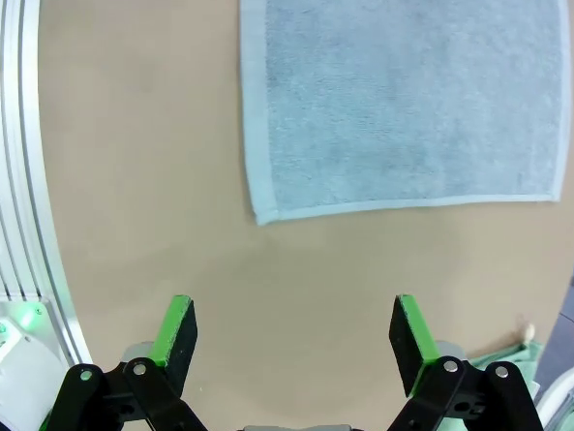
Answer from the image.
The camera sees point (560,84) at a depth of 28 cm.
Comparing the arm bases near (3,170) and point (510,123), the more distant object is the arm bases near (3,170).
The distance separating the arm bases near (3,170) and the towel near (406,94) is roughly 46 cm.
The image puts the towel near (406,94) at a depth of 25 cm.
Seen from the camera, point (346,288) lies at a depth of 30 cm.
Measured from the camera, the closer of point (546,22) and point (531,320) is point (546,22).
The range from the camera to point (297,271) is 28 cm.
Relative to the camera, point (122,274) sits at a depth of 26 cm.
